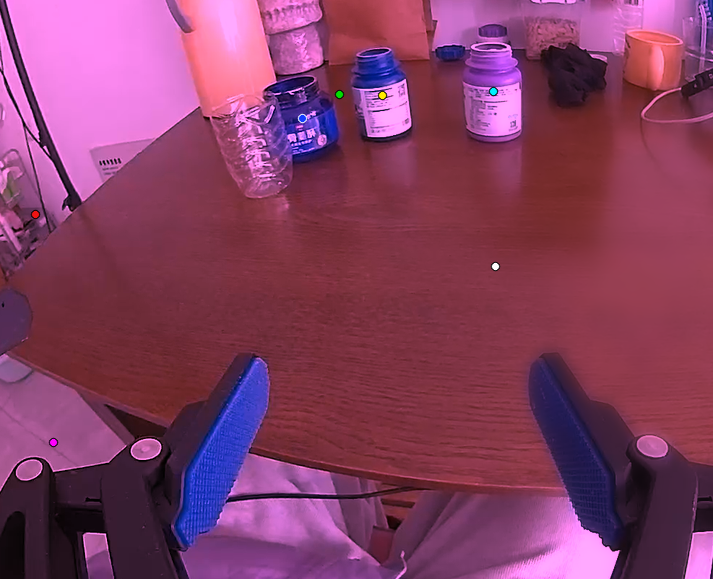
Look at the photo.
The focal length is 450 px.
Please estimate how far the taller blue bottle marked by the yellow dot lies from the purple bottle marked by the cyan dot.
About 11.9 centimeters, straight-line.
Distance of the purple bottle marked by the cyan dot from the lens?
It's roughly 39.3 centimeters from the lens.
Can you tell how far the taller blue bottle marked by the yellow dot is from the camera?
Estimated at 43.9 centimeters.
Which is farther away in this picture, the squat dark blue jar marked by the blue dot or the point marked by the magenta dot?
The more distant is the point marked by the magenta dot.
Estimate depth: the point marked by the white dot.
30.4 centimeters.
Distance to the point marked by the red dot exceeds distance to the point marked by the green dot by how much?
Around 99.2 centimeters, I think.
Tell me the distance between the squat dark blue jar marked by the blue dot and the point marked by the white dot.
~26.8 centimeters
